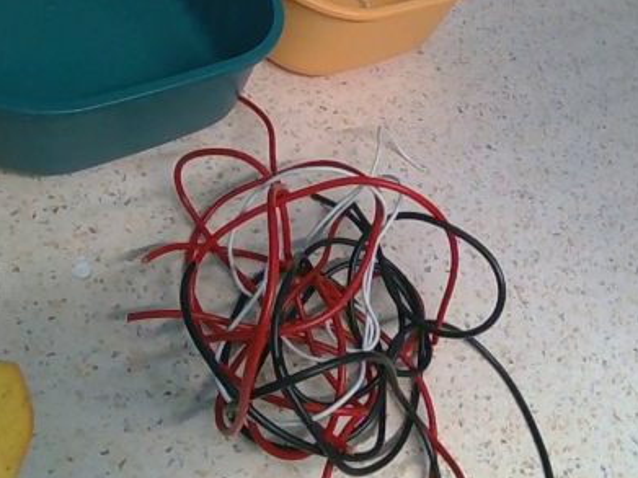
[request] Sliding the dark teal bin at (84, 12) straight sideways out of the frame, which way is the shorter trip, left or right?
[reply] left
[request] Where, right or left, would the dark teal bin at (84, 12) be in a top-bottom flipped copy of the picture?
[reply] left
